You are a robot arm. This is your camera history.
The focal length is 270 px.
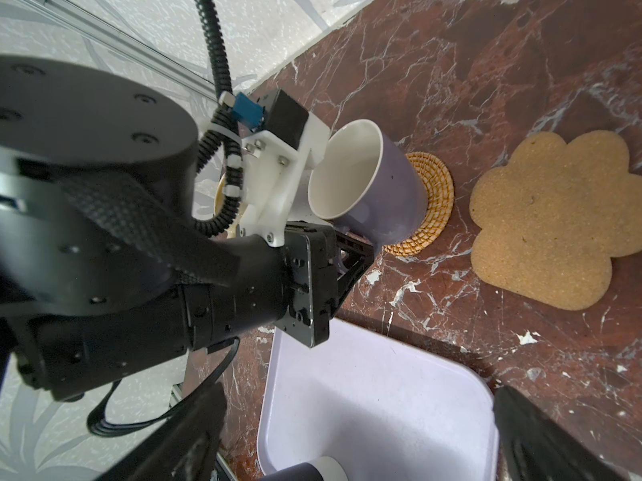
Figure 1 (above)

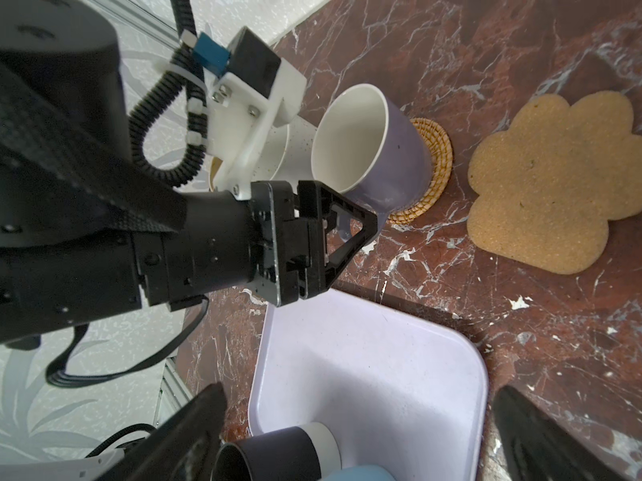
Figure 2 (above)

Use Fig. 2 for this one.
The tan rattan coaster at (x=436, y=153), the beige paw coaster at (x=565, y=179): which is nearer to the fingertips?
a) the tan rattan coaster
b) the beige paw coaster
b) the beige paw coaster
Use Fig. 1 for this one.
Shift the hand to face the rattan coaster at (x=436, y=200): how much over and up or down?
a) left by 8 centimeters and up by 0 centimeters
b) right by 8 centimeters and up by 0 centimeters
b) right by 8 centimeters and up by 0 centimeters
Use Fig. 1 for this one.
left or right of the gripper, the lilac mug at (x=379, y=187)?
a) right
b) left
a) right
